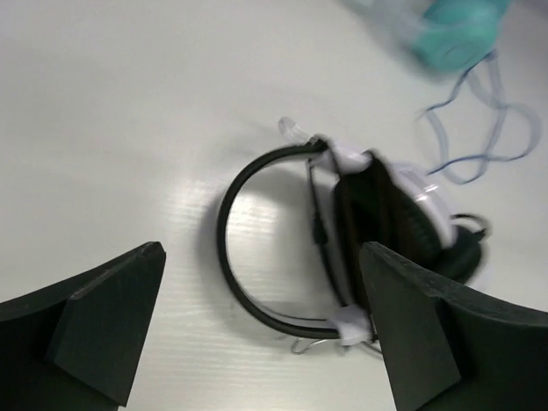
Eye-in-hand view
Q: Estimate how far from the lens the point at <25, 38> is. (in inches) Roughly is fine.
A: About 10 in.
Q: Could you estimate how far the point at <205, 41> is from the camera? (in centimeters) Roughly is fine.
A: I'd say 31 cm.
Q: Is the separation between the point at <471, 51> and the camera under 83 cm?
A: yes
